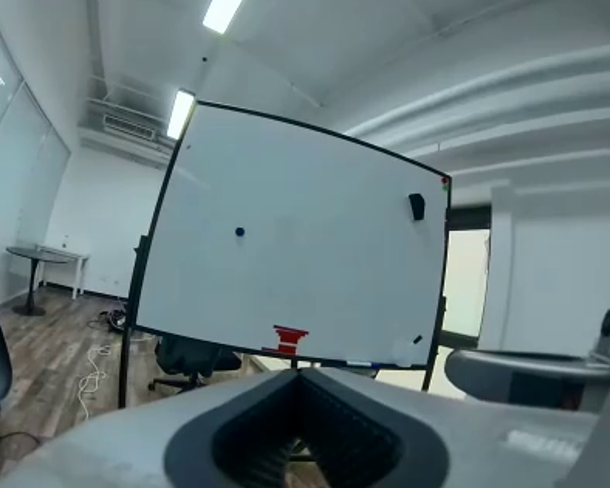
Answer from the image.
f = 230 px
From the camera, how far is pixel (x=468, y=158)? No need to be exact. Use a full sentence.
The depth at pixel (x=468, y=158) is 1.09m.
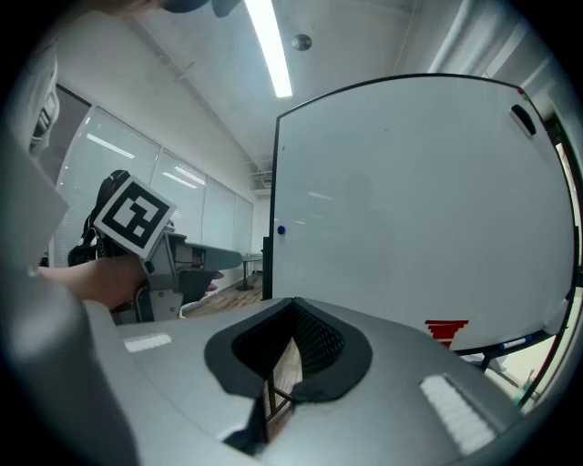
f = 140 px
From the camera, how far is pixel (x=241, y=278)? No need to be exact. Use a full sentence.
The depth at pixel (x=241, y=278) is 3.46m.
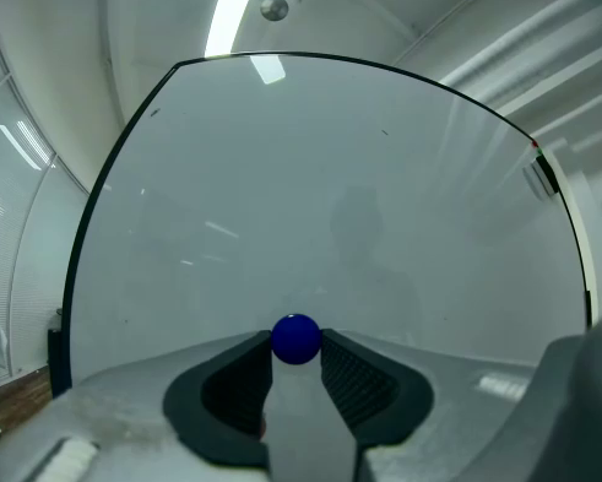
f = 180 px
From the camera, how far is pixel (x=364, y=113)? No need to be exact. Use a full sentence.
The depth at pixel (x=364, y=113) is 0.24m.
